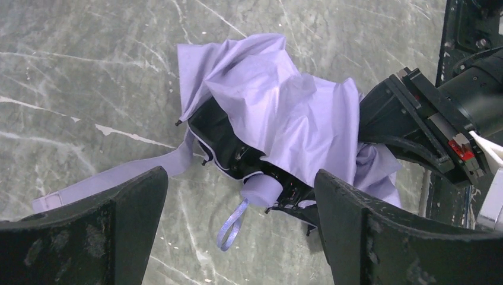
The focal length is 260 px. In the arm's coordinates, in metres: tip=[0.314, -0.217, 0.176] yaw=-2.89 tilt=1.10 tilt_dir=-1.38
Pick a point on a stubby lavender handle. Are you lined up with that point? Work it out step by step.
Stubby lavender handle: pixel (261, 190)
Spot straight below the gripper: (229, 186)
Error right in the picture: about 0.028 m
Error up in the picture: about -0.006 m
Picture right, in the arm's axes = (cos(yaw), sin(yaw)) = (cos(-2.89), sin(-2.89)) = (-0.969, -0.249)
Picture up, in the arm's axes = (-sin(yaw), cos(yaw)) = (0.249, -0.969)
Move = error right * picture right + error up * picture up = 0.028 * (-0.969, -0.249) + (-0.006) * (0.249, -0.969) = (-0.029, -0.001) m
Target = tip + move = (0.314, -0.217) + (-0.029, -0.001) = (0.285, -0.218) m
Distance to move = sqrt((-0.029)^2 + (-0.001)^2) = 0.029 m
Lined up (within 0.02 m)? 0.029 >= 0.02, so no
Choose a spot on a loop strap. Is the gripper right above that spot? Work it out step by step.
Loop strap: pixel (231, 222)
Spot straight below the gripper: (229, 186)
Error right in the picture: about 0.003 m
Error up in the picture: about -0.043 m
Picture right, in the arm's axes = (cos(yaw), sin(yaw)) = (cos(-2.89), sin(-2.89)) = (-0.969, -0.249)
Picture up, in the arm's axes = (-sin(yaw), cos(yaw)) = (0.249, -0.969)
Move = error right * picture right + error up * picture up = 0.003 * (-0.969, -0.249) + (-0.043) * (0.249, -0.969) = (-0.014, 0.041) m
Target = tip + move = (0.314, -0.217) + (-0.014, 0.041) = (0.300, -0.176) m
Distance to move = sqrt((-0.014)^2 + 0.041^2) = 0.043 m
Lined up (within 0.02 m)? 0.043 >= 0.02, so no
